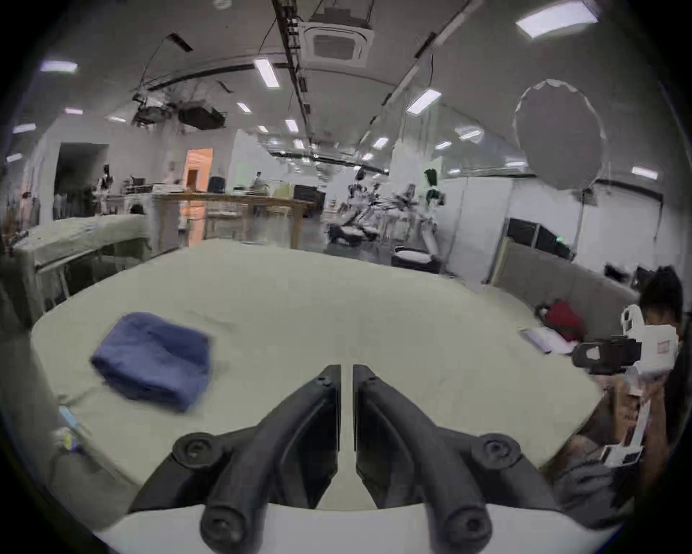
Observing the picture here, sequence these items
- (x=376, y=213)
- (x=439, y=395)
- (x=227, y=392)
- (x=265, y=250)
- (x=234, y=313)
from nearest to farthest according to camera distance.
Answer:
(x=227, y=392) → (x=439, y=395) → (x=234, y=313) → (x=265, y=250) → (x=376, y=213)

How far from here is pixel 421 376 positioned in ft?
1.181

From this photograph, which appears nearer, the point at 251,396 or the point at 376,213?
the point at 251,396

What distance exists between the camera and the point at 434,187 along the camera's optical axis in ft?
7.899

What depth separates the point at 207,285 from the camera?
54.1 centimetres

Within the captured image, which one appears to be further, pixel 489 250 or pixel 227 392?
pixel 489 250

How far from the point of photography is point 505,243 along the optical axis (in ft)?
3.915

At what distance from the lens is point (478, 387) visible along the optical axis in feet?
1.086

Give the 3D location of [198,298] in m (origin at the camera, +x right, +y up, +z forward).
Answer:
(-0.397, -0.056, 0.458)

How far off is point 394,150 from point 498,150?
4.880 metres

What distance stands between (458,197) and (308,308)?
147.77 inches

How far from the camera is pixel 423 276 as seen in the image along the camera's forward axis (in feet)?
3.718

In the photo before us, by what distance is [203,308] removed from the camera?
42.1cm

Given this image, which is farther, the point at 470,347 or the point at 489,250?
the point at 489,250

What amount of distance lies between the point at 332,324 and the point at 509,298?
1.178 metres

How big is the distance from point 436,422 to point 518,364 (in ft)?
1.263

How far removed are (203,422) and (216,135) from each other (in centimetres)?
797.7

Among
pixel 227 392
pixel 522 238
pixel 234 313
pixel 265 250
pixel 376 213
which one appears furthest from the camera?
pixel 376 213

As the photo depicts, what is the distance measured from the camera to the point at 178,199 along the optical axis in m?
1.523

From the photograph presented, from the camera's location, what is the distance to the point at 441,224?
366.8 centimetres

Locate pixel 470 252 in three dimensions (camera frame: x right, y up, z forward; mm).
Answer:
(2024, 413, 2924)

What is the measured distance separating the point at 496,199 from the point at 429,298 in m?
2.771

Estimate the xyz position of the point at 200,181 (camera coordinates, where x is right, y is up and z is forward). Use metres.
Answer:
(-4.971, 3.286, 5.351)
